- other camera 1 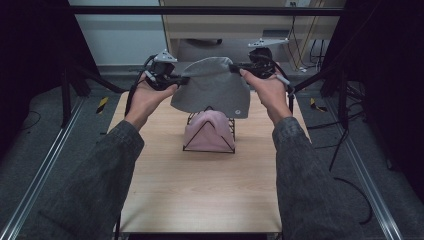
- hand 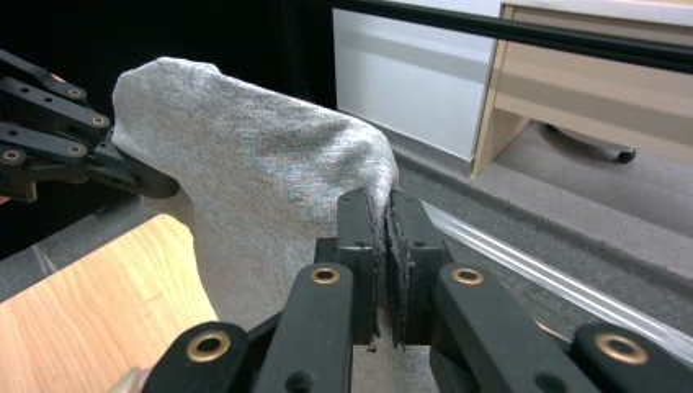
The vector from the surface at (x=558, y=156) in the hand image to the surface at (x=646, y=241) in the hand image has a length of 0.502 meters.
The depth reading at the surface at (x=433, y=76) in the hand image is 1.366 meters.
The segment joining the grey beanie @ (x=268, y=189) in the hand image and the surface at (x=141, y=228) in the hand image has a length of 0.511 meters.
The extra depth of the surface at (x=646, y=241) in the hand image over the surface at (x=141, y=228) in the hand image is 0.622 meters.
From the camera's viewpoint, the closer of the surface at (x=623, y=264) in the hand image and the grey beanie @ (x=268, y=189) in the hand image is the grey beanie @ (x=268, y=189) in the hand image.
